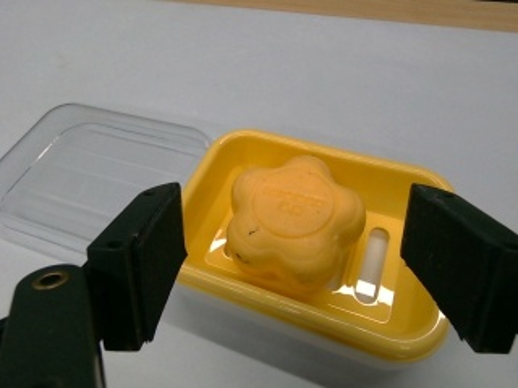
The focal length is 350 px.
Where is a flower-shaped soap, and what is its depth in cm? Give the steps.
Location: (295, 227)
Endpoints: (232, 197), (354, 242)
Span in pixels = √((354 - 232)² + (242 - 197)²) = 130 px
Physical span ≈ 5.9 cm
Distance from the camera = focal length × physical span / span in pixels = 350 × 5.9 / 130 = 15.9 cm
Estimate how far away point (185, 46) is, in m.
0.316
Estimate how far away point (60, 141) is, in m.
0.256
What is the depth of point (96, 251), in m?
0.067
